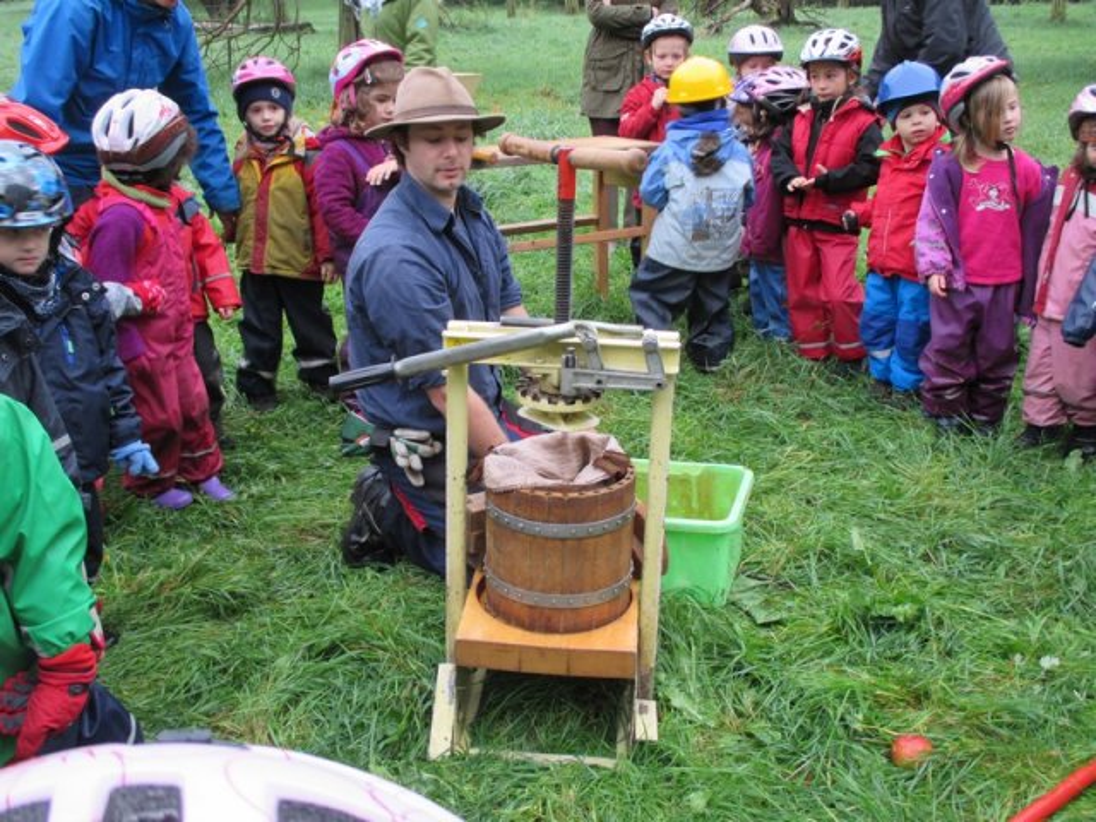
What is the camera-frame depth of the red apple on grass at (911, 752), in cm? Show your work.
Edges: (889, 749), (932, 749)
Real size parallel to the image plane ≈ 11.6 cm
Size in pixels = 932 − 889 = 43 px
Focal length ≈ 1170 px
Depth = focal length × real size / size in pixels = 1170 × 11.6 / 43 = 315.6 cm
